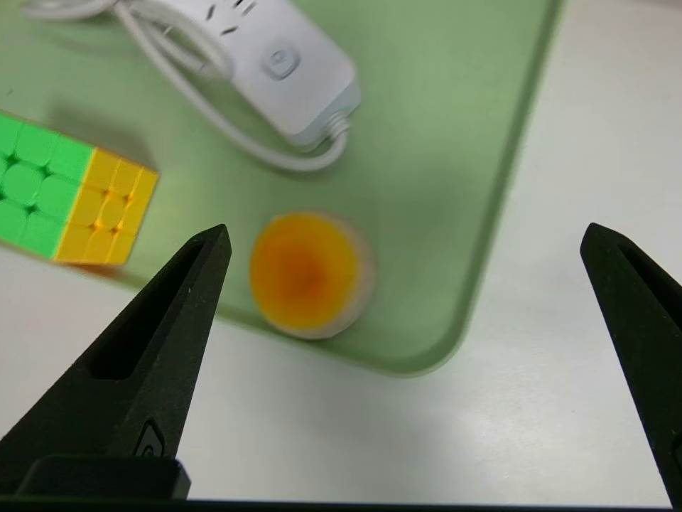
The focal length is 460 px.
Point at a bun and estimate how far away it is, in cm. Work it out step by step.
Location: (307, 273)
Edge pixels: (313, 212), (313, 339)
Size in the image = 339 - 212 = 127 px
Real size ≈ 6.2 cm
Distance = focal length × real size / size in the image = 460 × 6.2 / 127 = 22.5 cm
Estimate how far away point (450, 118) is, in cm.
25.0
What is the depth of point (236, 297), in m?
0.256
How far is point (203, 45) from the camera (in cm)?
23.4
